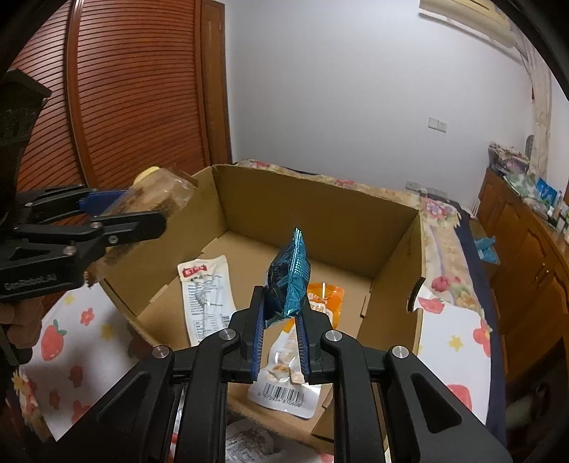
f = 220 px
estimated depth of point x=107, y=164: 629 mm
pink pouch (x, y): not found
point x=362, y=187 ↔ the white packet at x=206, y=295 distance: 1112 mm
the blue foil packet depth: 93 mm
